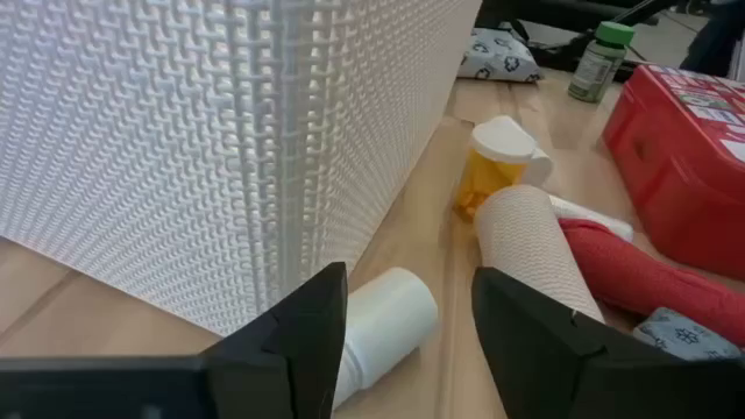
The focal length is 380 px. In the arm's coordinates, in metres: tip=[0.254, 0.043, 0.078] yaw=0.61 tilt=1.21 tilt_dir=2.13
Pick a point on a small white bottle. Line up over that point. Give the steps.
Small white bottle: pixel (390, 326)
Where the gripper would land: below the image
Error right in the image: about 0.007 m
Error up in the image: about 0.036 m
Image right, in the arm's axes = (cos(yaw), sin(yaw)) = (cos(0.61), sin(0.61)) = (0.820, 0.573)
Image up, in the arm's axes = (-sin(yaw), cos(yaw)) = (-0.573, 0.820)
Move = error right * image right + error up * image up = 0.007 * (0.820, 0.573) + 0.036 * (-0.573, 0.820) = (-0.015, 0.034) m
Goal = tip + move = (0.254, 0.043) + (-0.015, 0.034) = (0.239, 0.077) m
Distance to move = sqrt((-0.015)^2 + 0.034^2) = 0.037 m
Lined up before the move (within 0.02 m)? 0.037 >= 0.02, so no
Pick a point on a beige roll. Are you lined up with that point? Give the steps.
Beige roll: pixel (536, 251)
Where the gripper would land: below the image
Error right in the image: about 0.101 m
Error up in the image: about 0.093 m
Image right, in the arm's axes = (cos(yaw), sin(yaw)) = (cos(0.61), sin(0.61)) = (0.820, 0.573)
Image up, in the arm's axes = (-sin(yaw), cos(yaw)) = (-0.573, 0.820)
Move = error right * image right + error up * image up = 0.101 * (0.820, 0.573) + 0.093 * (-0.573, 0.820) = (0.030, 0.134) m
Goal = tip + move = (0.254, 0.043) + (0.030, 0.134) = (0.284, 0.177) m
Distance to move = sqrt(0.030^2 + 0.134^2) = 0.137 m
Lined up (within 0.02 m)? 0.137 >= 0.02, so no
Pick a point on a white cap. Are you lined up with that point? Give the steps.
White cap: pixel (502, 136)
Where the gripper would land: below the image
Error right in the image: about 0.107 m
Error up in the image: about 0.217 m
Image right, in the arm's axes = (cos(yaw), sin(yaw)) = (cos(0.61), sin(0.61)) = (0.820, 0.573)
Image up, in the arm's axes = (-sin(yaw), cos(yaw)) = (-0.573, 0.820)
Move = error right * image right + error up * image up = 0.107 * (0.820, 0.573) + 0.217 * (-0.573, 0.820) = (-0.037, 0.239) m
Goal = tip + move = (0.254, 0.043) + (-0.037, 0.239) = (0.217, 0.282) m
Distance to move = sqrt((-0.037)^2 + 0.239^2) = 0.242 m
Lined up (within 0.02 m)? 0.242 >= 0.02, so no
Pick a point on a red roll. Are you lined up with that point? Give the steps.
Red roll: pixel (640, 274)
Where the gripper would land: below the image
Error right in the image: about 0.184 m
Error up in the image: about 0.096 m
Image right, in the arm's axes = (cos(yaw), sin(yaw)) = (cos(0.61), sin(0.61)) = (0.820, 0.573)
Image up, in the arm's axes = (-sin(yaw), cos(yaw)) = (-0.573, 0.820)
Move = error right * image right + error up * image up = 0.184 * (0.820, 0.573) + 0.096 * (-0.573, 0.820) = (0.096, 0.184) m
Goal = tip + move = (0.254, 0.043) + (0.096, 0.184) = (0.350, 0.227) m
Distance to move = sqrt(0.096^2 + 0.184^2) = 0.208 m
Lined up (within 0.02 m)? 0.208 >= 0.02, so no
